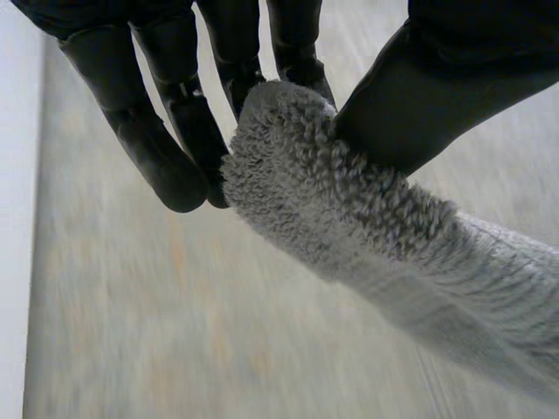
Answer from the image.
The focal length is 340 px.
[request] Depth estimate for the surface at (286,326), please. (Unit: inches) Format: JSON
[reply] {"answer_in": 20.7}
[request] Tell me which of the surface at (462,186) and the surface at (251,293) sits nearer to the lens. Format: JSON
[reply] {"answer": "surface at (251,293)"}
[request] What depth would a depth sensor at the camera report for the surface at (145,322) in inches? Format: JSON
[reply] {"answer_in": 20.2}
[request] What's the depth to the surface at (209,271) in inches? Format: JSON
[reply] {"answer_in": 21.7}
[request] How long would a straight line from the surface at (286,326) to the surface at (145,322) be in inches? Format: JSON
[reply] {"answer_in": 8.3}
